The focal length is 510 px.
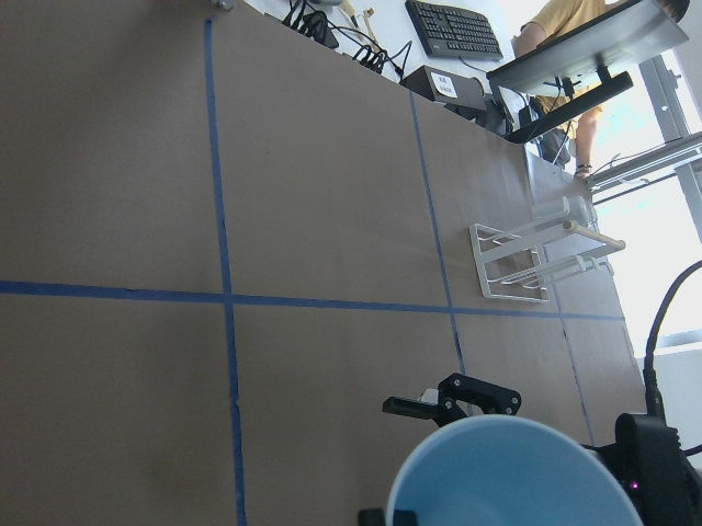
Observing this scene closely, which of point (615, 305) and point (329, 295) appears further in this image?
point (615, 305)

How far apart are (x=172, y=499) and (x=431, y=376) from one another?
390 millimetres

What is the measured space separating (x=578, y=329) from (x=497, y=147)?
1.426 ft

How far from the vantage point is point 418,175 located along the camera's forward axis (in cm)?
84.0

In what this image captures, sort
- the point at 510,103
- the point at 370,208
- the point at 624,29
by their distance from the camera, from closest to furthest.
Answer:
the point at 370,208 → the point at 624,29 → the point at 510,103

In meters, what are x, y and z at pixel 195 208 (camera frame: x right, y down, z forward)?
(-0.159, -0.059, 0.521)

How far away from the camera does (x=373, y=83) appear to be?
0.83m

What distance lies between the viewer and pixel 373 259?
69.6 cm

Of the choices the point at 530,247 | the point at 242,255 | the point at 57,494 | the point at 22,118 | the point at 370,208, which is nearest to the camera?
the point at 57,494

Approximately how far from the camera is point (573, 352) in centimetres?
106.3

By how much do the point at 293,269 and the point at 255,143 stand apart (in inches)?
6.21

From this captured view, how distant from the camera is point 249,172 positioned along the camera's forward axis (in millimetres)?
585

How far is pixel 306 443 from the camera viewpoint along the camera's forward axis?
53.2 cm

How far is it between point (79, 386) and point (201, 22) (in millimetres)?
434

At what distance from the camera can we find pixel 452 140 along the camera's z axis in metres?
0.96

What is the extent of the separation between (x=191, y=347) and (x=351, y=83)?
49.3cm

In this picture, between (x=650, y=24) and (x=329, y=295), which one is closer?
(x=329, y=295)

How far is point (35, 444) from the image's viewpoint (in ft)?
1.21

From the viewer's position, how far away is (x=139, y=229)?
0.47m

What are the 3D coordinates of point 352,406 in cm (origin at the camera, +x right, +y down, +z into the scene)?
(0.1, 16.2, 59.1)

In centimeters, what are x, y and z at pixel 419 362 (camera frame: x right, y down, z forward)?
(9.3, 13.2, 70.0)

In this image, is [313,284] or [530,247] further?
[530,247]

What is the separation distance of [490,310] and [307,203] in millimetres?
408
